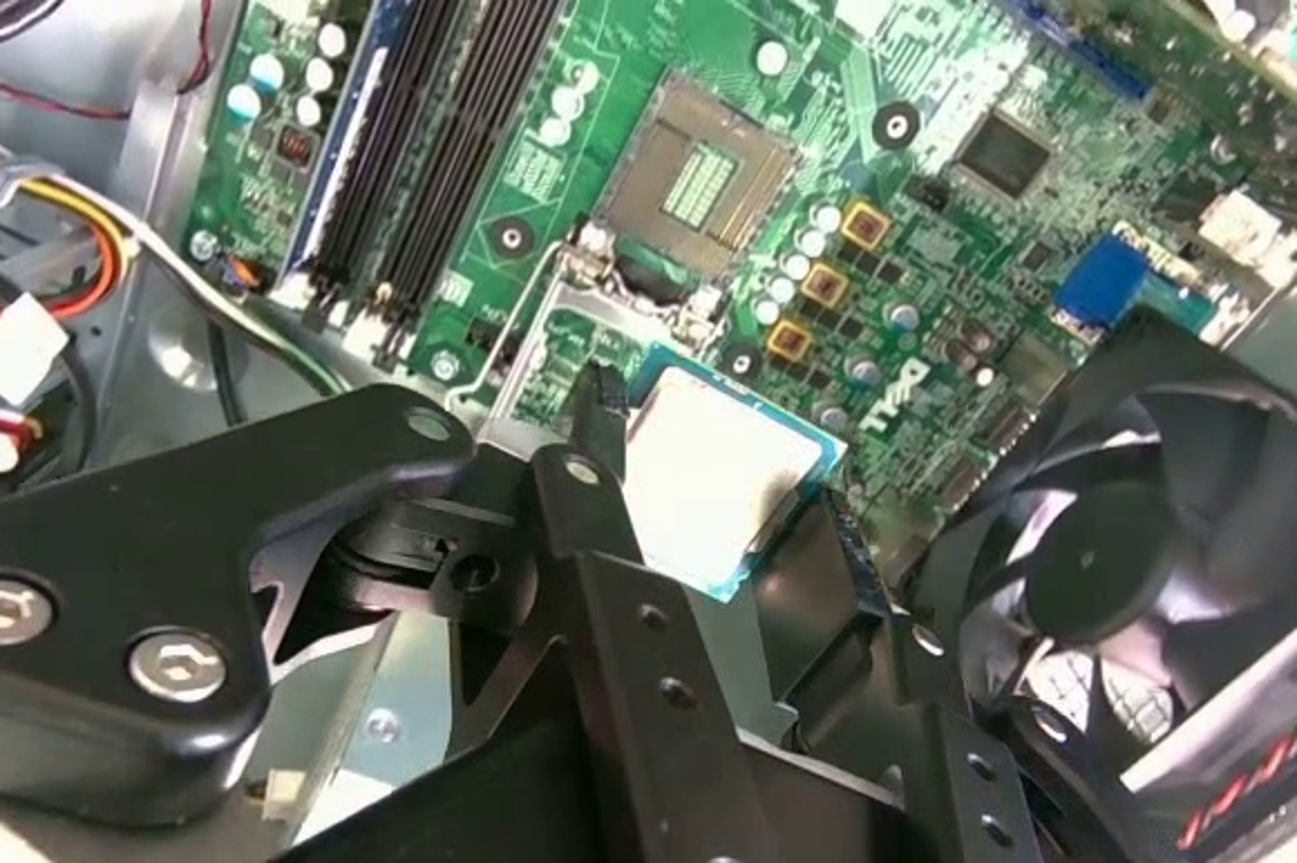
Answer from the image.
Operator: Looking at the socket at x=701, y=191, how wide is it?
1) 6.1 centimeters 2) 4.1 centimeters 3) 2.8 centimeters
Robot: 2)
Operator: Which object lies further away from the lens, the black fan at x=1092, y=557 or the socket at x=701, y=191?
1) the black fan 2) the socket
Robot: 2)
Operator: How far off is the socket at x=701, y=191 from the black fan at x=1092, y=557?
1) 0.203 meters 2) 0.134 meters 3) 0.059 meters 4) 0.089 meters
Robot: 2)
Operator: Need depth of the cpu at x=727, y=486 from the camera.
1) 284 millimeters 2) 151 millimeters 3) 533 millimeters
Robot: 2)
